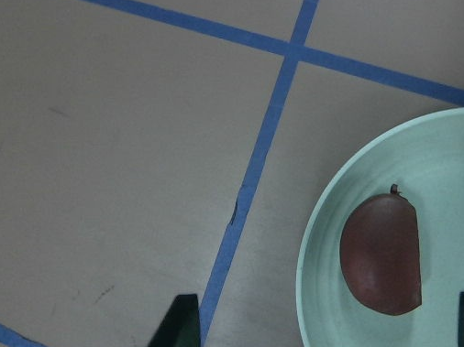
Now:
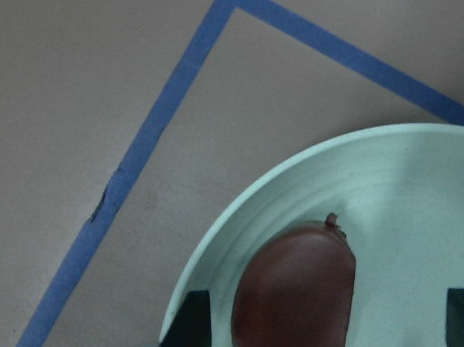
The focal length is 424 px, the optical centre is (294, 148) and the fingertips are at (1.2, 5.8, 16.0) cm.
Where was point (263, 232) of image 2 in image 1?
[349, 208]
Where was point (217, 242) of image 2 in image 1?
[320, 217]
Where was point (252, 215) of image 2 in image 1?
[340, 197]
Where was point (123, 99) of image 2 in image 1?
[236, 138]
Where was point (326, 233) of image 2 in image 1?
[392, 195]
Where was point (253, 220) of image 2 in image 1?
[341, 200]
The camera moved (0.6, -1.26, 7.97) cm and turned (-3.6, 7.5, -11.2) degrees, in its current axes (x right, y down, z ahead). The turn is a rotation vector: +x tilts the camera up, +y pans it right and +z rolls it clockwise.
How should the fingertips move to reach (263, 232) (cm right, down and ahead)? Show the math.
Same point in image 1: (349, 208)
Lens distortion: small
Without the rotation = (349, 208) rotated by (3.6, -7.5, 11.2) degrees = (283, 185)
Shift in y = 185 - 232 = -47 px
Pixels from centre = 185 - 148 = 37 px
Depth = (focal length * move down - pixels from centre * move ahead) / shift = (424 * (-1.26) - 37 * 7.97) / (-47) = (-534.24 - 294.89) / (-47) = -829.13 / (-47) = 17.6 cm
Right of the camera = (x - centre x) * depth / focal length = (263 - 294) * 17.6 / 424 = -1.3 cm
Down from the camera = (y - centre y) * depth / focal length = (232 - 148) * 17.6 / 424 = 3.5 cm
From the fingertips = (right, down, depth) - fingertips = (-1.3, 3.5, 17.6) - (1.2, 5.8, 16.0) = (-2.5, -2.3, 1.6) cm
Between the fingers? no
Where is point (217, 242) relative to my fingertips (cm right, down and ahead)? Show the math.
Same point in image 1: (320, 217)
Lens distortion: small
Without the rotation = (320, 217) rotated by (3.6, -7.5, 11.2) degrees = (254, 188)
Shift in y = 188 - 242 = -54 px
Pixels from centre = 188 - 148 = 40 px
Depth = (focal length * move down - pixels from centre * move ahead) / shift = (424 * (-1.26) - 40 * 7.97) / (-54) = (-534.24 - 318.8) / (-54) = -853.04 / (-54) = 15.8 cm
Right of the camera = (x - centre x) * depth / focal length = (217 - 294) * 15.8 / 424 = -2.9 cm
Down from the camera = (y - centre y) * depth / focal length = (242 - 148) * 15.8 / 424 = 3.5 cm
From the fingertips = (right, down, depth) - fingertips = (-2.9, 3.5, 15.8) - (1.2, 5.8, 16.0) = (-4.1, -2.3, -0.2) cm
Between the fingers? no
